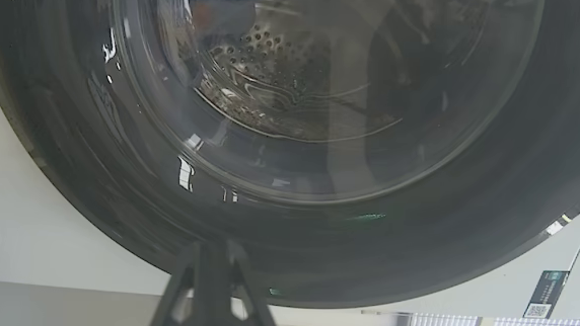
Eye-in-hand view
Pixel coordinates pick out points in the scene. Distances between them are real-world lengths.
The distance of point 132,151 from point 187,96 is about 62mm.
Relative to the camera, point 419,87 sits at a depth of 368mm.
Seen from the camera, point 113,124 lies at a depth of 344mm.
Measured from the camera, point 482,124 is 359mm away.
Point 161,58 lies at roughly 367mm from the camera.
The camera is separated from point 132,151 by 356mm.
The estimated depth of point 560,89 from the camera is 335mm.
The photo places point 187,96 at a depth of 381mm.
